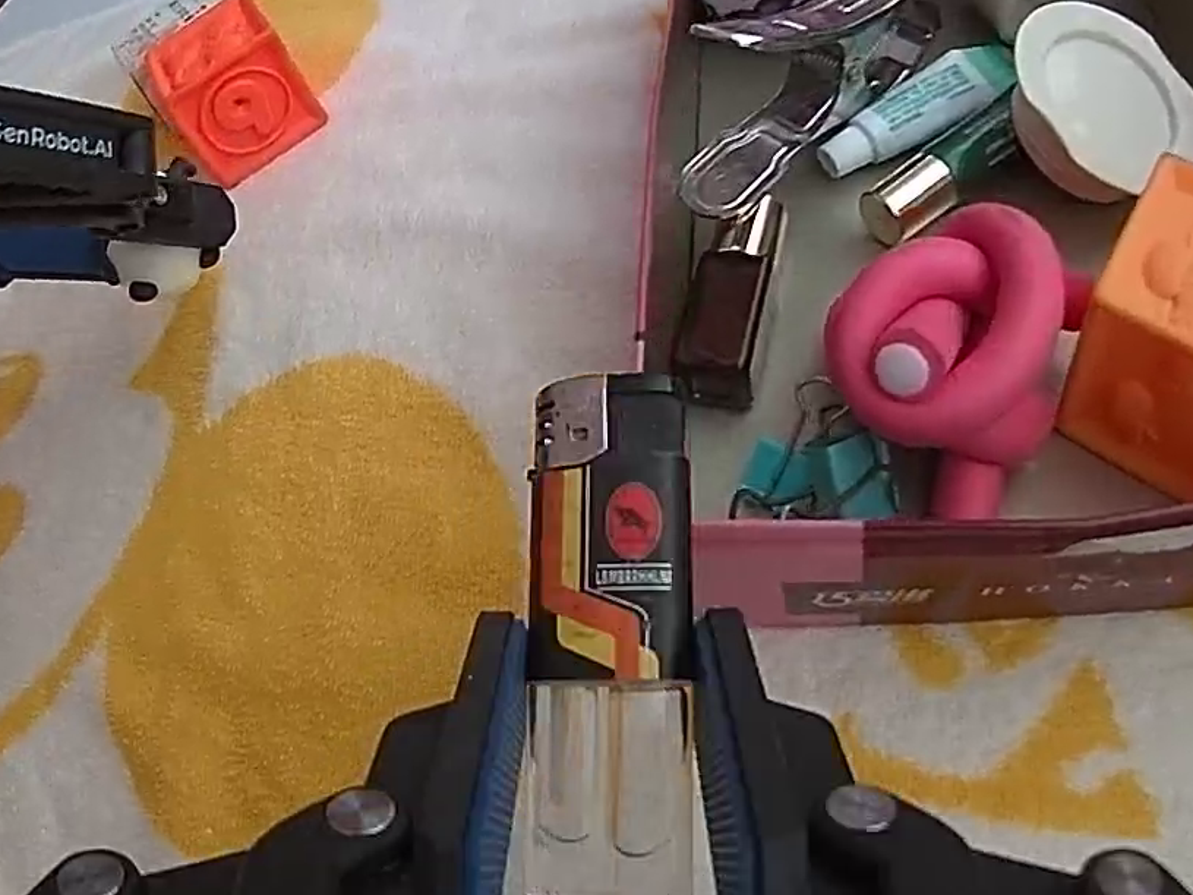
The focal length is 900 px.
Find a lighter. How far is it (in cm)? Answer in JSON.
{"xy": [608, 854], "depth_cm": 9.7}
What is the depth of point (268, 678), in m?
0.223
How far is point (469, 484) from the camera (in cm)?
24.0
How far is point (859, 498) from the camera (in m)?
0.188
